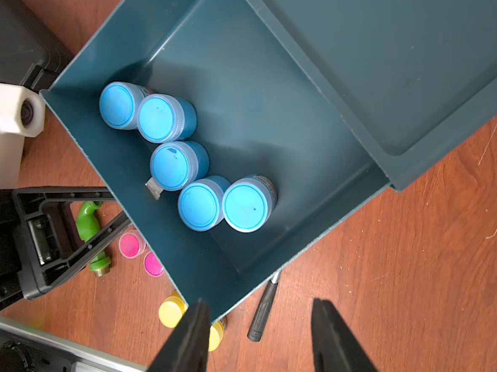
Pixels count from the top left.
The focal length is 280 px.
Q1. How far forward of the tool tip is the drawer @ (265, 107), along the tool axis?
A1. Approx. 17.1 cm.

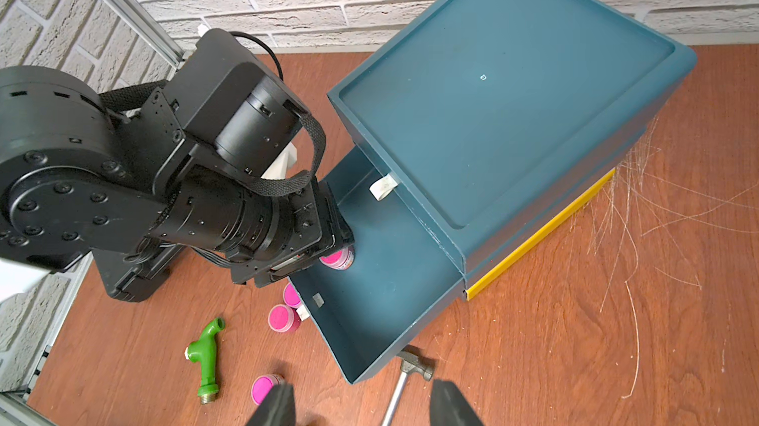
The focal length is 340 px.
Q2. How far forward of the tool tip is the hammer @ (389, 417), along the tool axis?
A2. Approx. 19.1 cm.

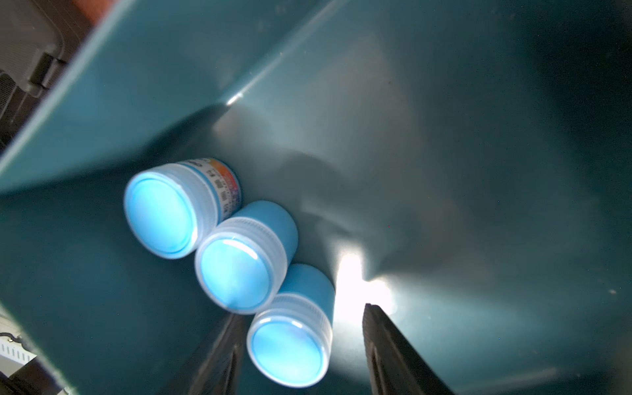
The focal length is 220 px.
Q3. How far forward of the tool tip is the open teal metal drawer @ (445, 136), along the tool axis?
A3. Approx. 2.8 cm.

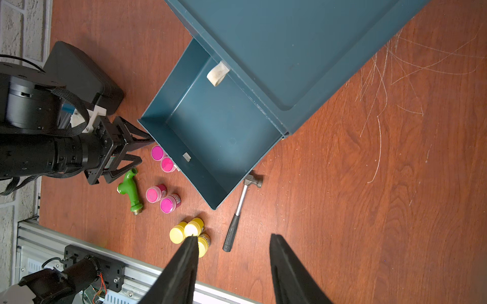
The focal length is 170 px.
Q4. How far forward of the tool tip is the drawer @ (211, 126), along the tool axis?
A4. Approx. 25.9 cm.

